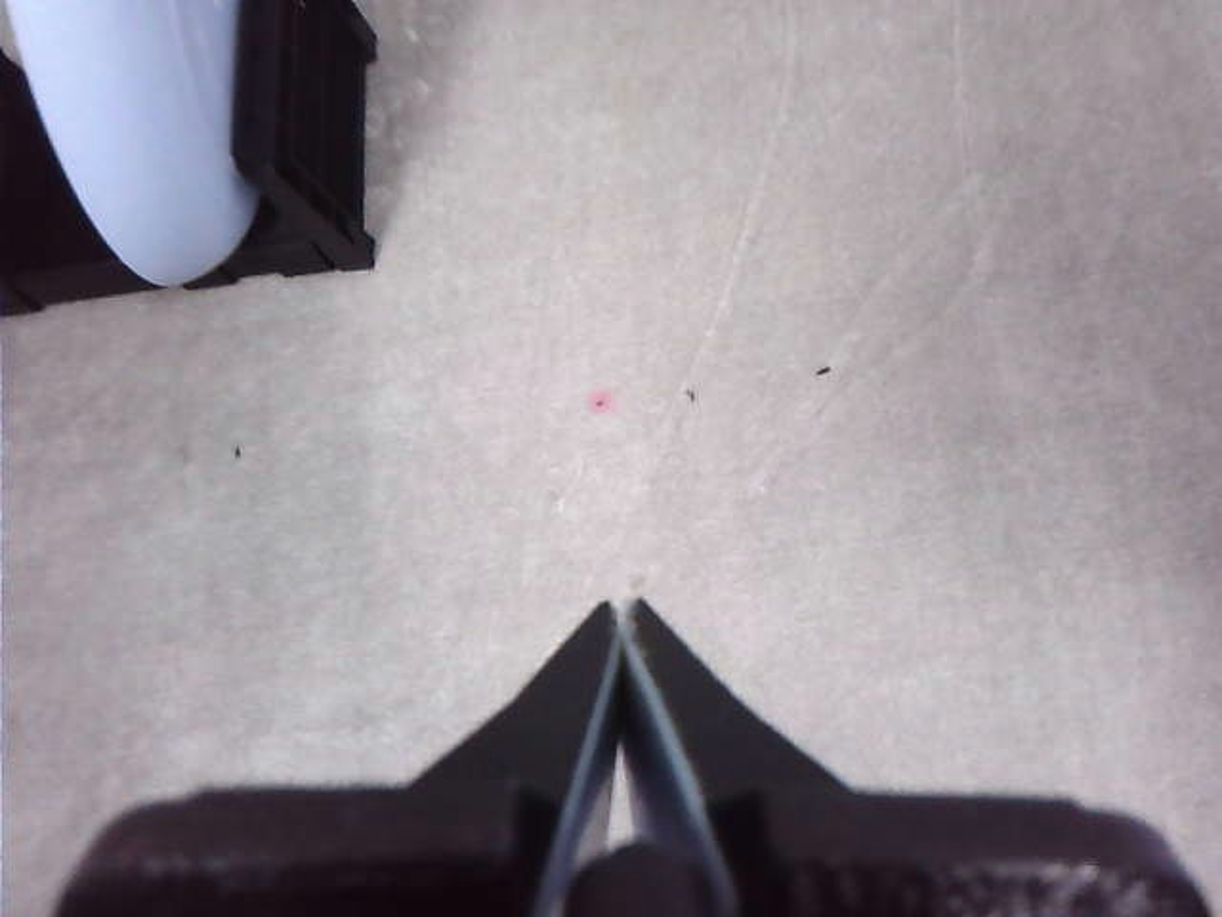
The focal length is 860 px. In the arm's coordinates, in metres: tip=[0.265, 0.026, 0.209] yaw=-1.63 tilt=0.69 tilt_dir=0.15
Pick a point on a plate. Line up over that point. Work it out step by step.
Plate: at (134, 134)
Where the gripper would land: (710, 680)
Offset right in the image ≈ -0.161 m
Offset up in the image ≈ 0.152 m
Image right, in the arm's axes = (cos(yaw), sin(yaw)) = (cos(-1.63), sin(-1.63)) = (-0.059, -0.998)
Image up, in the arm's axes = (-sin(yaw), cos(yaw)) = (0.998, -0.059)
Move = offset right * image right + offset up * image up = -0.161 * (-0.059, -0.998) + 0.152 * (0.998, -0.059) = (0.161, 0.152) m
New position = tip + move = (0.265, 0.026) + (0.161, 0.152) = (0.426, 0.178) m
Length of the move = sqrt(0.161^2 + 0.152^2) = 0.221 m
Lined up before the move (within 0.02 m)? 0.221 >= 0.02, so no
